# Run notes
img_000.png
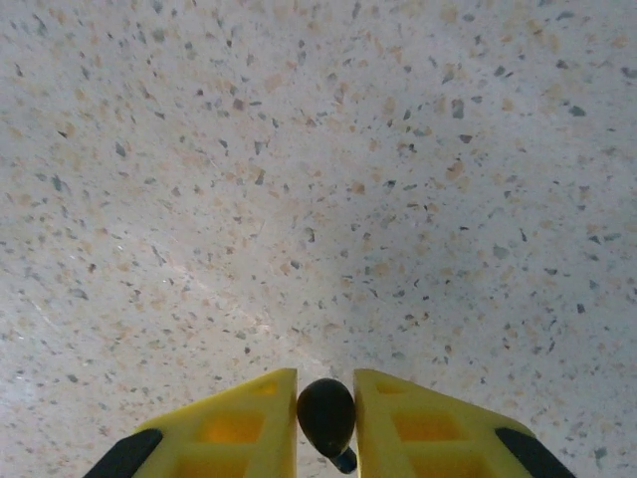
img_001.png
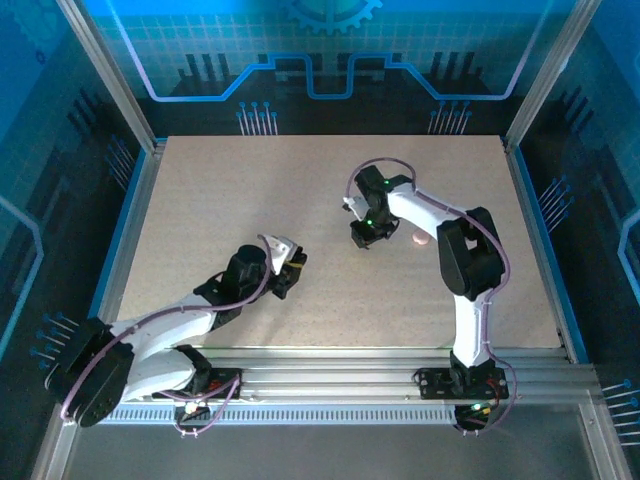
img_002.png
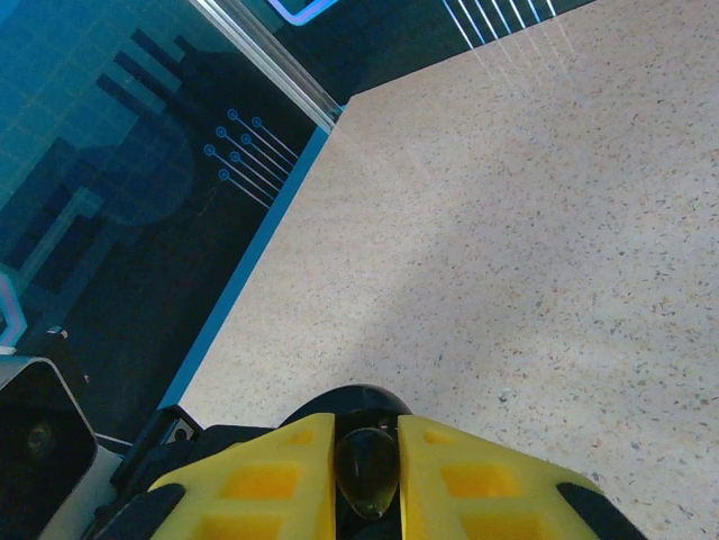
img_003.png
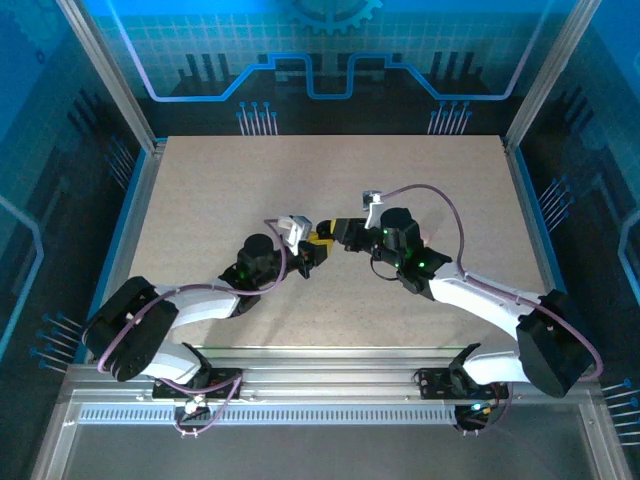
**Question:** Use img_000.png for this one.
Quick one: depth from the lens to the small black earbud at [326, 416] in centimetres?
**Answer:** 8.2 cm

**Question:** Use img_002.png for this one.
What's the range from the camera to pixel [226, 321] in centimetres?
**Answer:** 64.3 cm

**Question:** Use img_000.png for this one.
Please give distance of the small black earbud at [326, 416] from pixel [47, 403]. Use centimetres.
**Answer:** 13.2 cm

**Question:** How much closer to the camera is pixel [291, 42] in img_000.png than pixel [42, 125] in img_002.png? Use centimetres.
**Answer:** 46.4 cm

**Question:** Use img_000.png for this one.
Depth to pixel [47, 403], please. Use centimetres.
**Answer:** 15.2 cm

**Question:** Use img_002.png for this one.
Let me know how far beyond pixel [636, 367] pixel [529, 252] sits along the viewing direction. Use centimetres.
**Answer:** 9.2 cm

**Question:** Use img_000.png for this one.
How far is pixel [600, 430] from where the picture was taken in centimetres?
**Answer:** 11.6 cm

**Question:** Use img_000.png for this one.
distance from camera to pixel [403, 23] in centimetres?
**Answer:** 9.6 cm

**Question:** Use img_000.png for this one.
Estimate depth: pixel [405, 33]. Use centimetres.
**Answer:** 9.7 cm

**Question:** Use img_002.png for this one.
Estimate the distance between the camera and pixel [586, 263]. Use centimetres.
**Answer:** 30.7 cm

